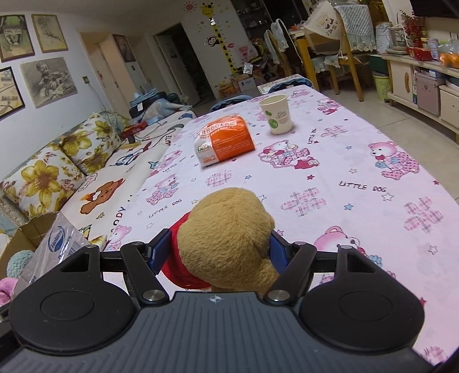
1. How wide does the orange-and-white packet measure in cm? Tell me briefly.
About 9.9 cm.
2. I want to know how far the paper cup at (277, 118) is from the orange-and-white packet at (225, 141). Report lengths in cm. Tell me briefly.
Just about 10.5 cm.
